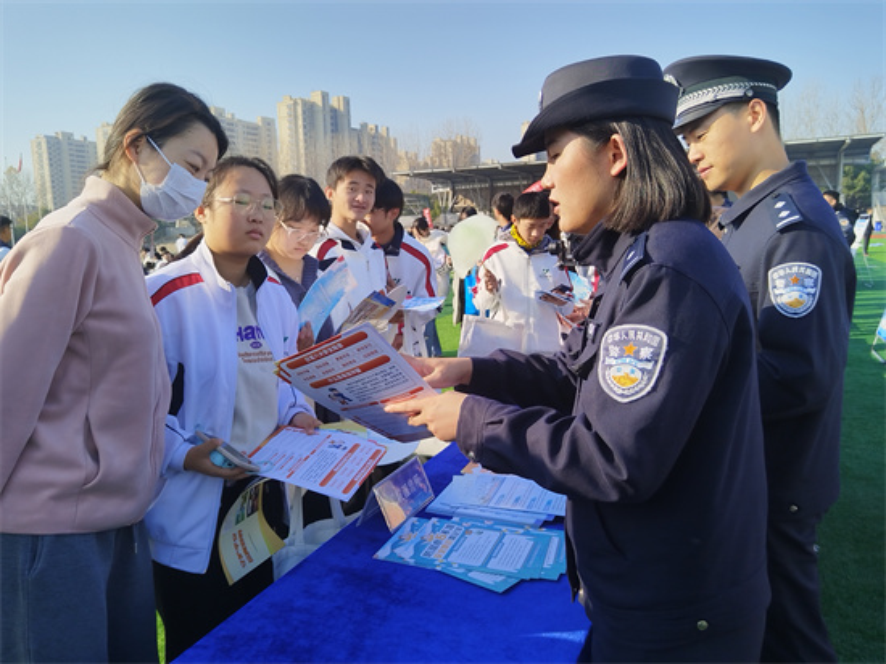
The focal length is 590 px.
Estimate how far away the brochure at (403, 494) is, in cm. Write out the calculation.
Opposite edges: (381, 511), (427, 476)
Actual span ≈ 20.1 cm
Span in the image = √((427 − 381)² + (511 − 476)²) = 58 px
Distance from the camera = focal length × actual span ÷ span in the image = 590 × 20.1 ÷ 58 = 204.5 cm
